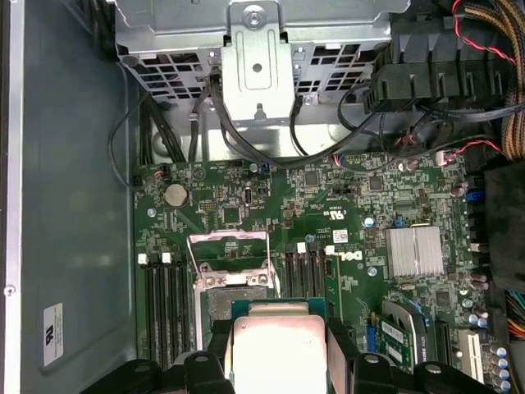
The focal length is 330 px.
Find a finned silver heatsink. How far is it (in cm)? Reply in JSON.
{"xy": [414, 246], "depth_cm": 28.2}
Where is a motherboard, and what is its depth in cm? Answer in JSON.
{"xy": [374, 244], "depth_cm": 29.0}
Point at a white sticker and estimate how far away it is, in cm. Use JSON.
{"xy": [53, 334], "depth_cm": 17.8}
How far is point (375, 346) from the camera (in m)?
0.27
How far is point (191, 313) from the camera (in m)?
0.28
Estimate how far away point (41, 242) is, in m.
0.17
